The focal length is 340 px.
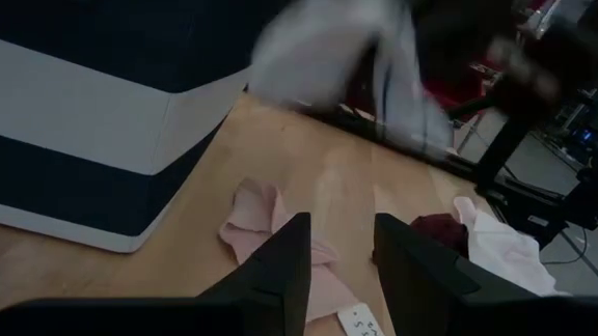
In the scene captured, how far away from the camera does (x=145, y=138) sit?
0.704 feet

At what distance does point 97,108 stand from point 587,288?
279.9cm

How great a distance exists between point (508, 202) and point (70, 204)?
30.12 inches

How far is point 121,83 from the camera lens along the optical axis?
7.60 inches

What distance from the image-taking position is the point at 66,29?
6.94 inches

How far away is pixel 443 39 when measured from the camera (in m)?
0.198

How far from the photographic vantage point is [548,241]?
2.346 feet

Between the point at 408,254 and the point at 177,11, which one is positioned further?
the point at 177,11

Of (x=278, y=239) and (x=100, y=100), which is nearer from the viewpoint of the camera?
(x=278, y=239)

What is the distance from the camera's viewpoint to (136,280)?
0.262 meters

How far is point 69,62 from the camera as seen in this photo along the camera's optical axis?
18.7 cm

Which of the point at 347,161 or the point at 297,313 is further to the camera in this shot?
the point at 347,161

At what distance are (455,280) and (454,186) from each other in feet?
2.109

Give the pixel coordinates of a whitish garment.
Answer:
(343, 44)

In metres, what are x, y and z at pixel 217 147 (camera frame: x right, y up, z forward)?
(-0.112, 0.028, 0.472)

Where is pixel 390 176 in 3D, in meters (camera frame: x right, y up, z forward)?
(0.161, -0.015, 0.582)

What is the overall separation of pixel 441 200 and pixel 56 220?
53.2 centimetres

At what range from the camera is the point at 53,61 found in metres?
0.187
